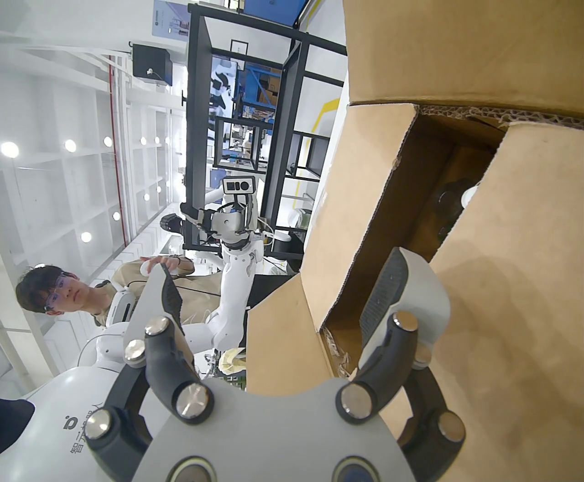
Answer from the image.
From the camera, how far is point [296, 58]?
1) 1047 millimetres 2) 746 millimetres
Answer:
2) 746 millimetres
Between point [500, 199] and point [501, 188], what's the distance, in millimetres?
Answer:
5 millimetres.
Point [367, 462] or point [384, 339], which one's closer?
1) point [367, 462] 2) point [384, 339]
Answer:
1) point [367, 462]
How far into the scene is point [500, 199], counting from the camera?
1) 87 millimetres 2) 22 millimetres 3) 44 millimetres 4) 173 millimetres
Answer:
1) 87 millimetres
Find the distance between point [501, 188] and the camera.
1) 38 millimetres 2) 87 millimetres 3) 57 millimetres
Answer:
2) 87 millimetres
Tell me the distance between the camera and point [373, 36].
1) 264 millimetres 2) 147 millimetres
Answer:
2) 147 millimetres
